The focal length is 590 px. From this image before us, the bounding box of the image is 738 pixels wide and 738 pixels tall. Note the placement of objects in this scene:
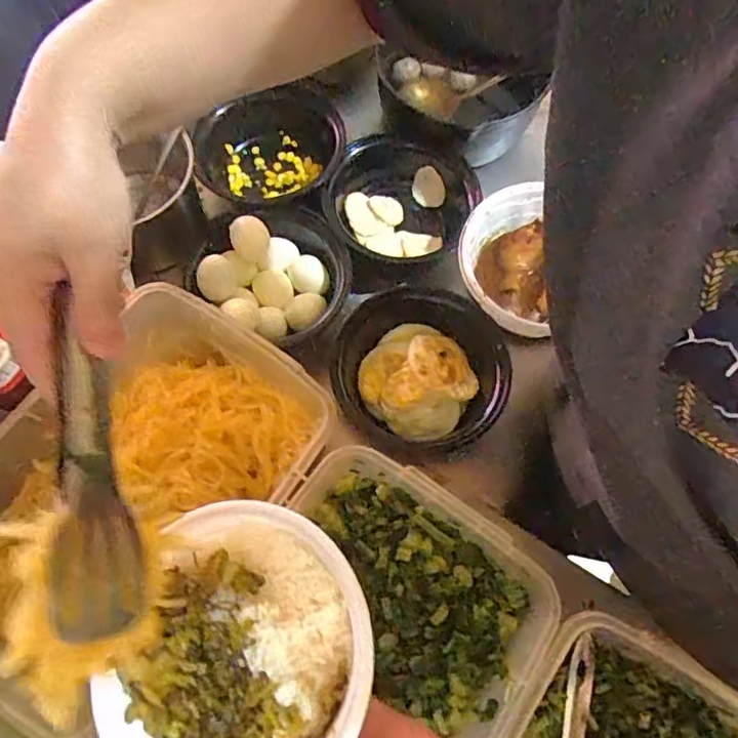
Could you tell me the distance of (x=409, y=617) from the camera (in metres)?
0.47

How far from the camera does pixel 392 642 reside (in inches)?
18.46

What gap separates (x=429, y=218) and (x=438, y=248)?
7.3 centimetres

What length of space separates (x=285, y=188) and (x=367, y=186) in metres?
0.10

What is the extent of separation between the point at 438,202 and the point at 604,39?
1.536 ft

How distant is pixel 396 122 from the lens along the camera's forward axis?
638 mm

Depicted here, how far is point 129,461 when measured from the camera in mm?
468

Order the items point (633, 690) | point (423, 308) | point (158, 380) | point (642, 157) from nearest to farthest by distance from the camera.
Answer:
point (642, 157)
point (633, 690)
point (158, 380)
point (423, 308)

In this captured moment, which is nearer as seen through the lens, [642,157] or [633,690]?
[642,157]

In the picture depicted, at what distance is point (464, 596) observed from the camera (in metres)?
0.45

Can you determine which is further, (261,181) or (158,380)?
(261,181)

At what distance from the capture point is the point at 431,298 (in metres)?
0.59

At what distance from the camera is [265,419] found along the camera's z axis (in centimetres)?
51.9

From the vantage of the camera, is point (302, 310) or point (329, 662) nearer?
point (329, 662)

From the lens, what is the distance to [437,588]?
18.16 inches

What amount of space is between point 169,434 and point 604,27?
40.8 centimetres

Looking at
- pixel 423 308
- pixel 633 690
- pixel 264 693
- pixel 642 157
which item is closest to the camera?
pixel 642 157

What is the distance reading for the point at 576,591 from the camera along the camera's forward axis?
0.52m

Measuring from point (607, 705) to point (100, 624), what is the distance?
1.240 feet

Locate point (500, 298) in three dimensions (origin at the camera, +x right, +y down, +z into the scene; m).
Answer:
(0.142, -0.075, 0.630)

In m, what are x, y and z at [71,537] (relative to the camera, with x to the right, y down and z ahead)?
(-0.134, 0.076, 0.264)

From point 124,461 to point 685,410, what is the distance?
1.302 feet

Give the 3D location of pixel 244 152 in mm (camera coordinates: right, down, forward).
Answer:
(-151, -262, 708)
